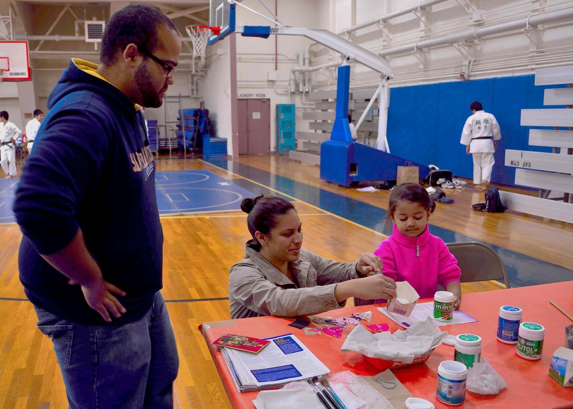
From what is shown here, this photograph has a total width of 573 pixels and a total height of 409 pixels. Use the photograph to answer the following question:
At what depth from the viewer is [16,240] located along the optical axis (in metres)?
6.21

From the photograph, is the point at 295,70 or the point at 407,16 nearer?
the point at 407,16

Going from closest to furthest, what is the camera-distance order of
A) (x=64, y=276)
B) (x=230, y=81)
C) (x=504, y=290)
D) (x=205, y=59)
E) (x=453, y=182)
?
(x=64, y=276) < (x=504, y=290) < (x=453, y=182) < (x=230, y=81) < (x=205, y=59)

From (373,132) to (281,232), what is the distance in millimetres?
13017

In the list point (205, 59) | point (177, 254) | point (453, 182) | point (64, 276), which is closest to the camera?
point (64, 276)

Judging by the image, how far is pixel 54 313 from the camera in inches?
57.1

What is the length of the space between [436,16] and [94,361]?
12.6m

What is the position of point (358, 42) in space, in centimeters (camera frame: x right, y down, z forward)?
(235, -532, 1606)

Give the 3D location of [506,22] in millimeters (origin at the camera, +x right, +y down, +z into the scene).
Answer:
(4383, -3619, 9758)

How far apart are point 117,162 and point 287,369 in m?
0.80

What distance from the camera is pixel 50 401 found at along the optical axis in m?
2.74

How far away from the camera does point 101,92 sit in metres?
1.40

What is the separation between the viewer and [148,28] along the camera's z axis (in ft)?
4.71

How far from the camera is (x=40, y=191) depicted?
3.81 feet

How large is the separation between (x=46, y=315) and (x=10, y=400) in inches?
65.5

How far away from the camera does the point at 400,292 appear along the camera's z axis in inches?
76.4

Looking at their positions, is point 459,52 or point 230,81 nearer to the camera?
point 459,52

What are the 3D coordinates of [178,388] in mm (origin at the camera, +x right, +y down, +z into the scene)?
(-631, 1077, 2867)

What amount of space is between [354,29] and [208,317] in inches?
527

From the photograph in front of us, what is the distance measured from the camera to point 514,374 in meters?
1.51

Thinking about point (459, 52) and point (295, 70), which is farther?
point (295, 70)

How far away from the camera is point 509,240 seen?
20.0 ft

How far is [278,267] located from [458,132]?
10.4 metres
